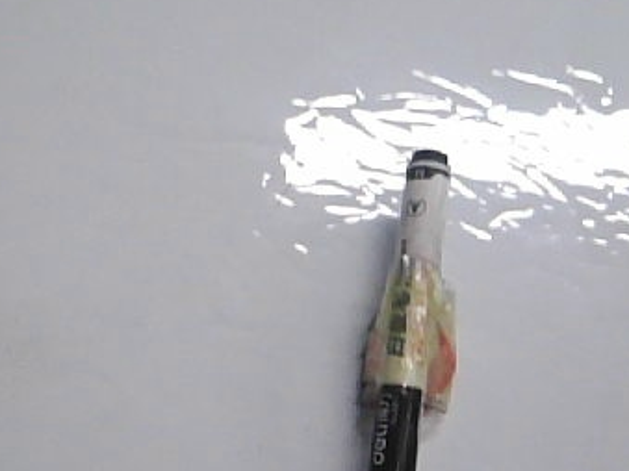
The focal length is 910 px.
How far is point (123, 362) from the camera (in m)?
0.297
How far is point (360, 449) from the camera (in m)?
0.296
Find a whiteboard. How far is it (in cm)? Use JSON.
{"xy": [73, 147], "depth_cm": 32.2}
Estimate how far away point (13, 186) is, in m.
0.315
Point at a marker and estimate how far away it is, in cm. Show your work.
Position in the image: (410, 338)
Edges: (373, 325), (453, 339)
Size in pixels = sqrt((453 - 373)^2 + (339 - 325)^2) = 81 px
Physical size: about 2.7 cm
Distance = focal length * physical size / size in pixels = 910 * 2.7 / 81 = 30.3 cm
